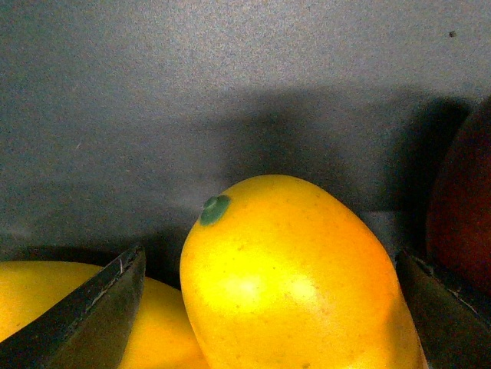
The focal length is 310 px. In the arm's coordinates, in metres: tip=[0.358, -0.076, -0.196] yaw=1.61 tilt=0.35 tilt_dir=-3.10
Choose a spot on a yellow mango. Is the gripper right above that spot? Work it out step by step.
Yellow mango: at (291, 285)
Spot straight below the gripper: (269, 256)
Offset right in the picture ≈ 0.002 m
Offset up in the picture ≈ 0.007 m (measured in the arm's xy plane; from this camera angle, the point appears below the landing spot)
Picture right, in the arm's axes = (cos(yaw), sin(yaw)) = (cos(1.61), sin(1.61)) = (-0.039, 0.999)
Picture up, in the arm's axes = (-sin(yaw), cos(yaw)) = (-0.999, -0.039)
Move = offset right * picture right + offset up * picture up = 0.002 * (-0.039, 0.999) + 0.007 * (-0.999, -0.039) = (-0.007, 0.002) m
New position = tip + move = (0.358, -0.076) + (-0.007, 0.002) = (0.351, -0.074) m
Length of the move = sqrt((-0.007)^2 + 0.002^2) = 0.007 m
Lined up (within 0.02 m)? 0.007 < 0.02, so yes
